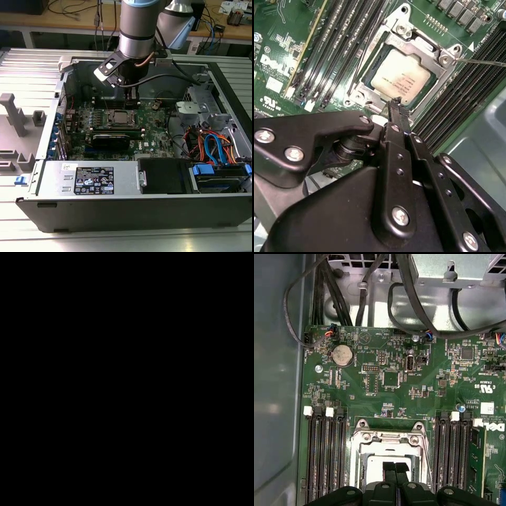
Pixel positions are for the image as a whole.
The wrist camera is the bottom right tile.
Hey, how wide's the coin battery at column 343, row 355? [mm] Use a full sentence.
Edge to edge, the coin battery at column 343, row 355 spans 20 mm.
What's the z-distance of the coin battery at column 343, row 355 from the camera? [mm] Use a full sentence.
Judging by eye, the coin battery at column 343, row 355 is 201 mm from the camera.
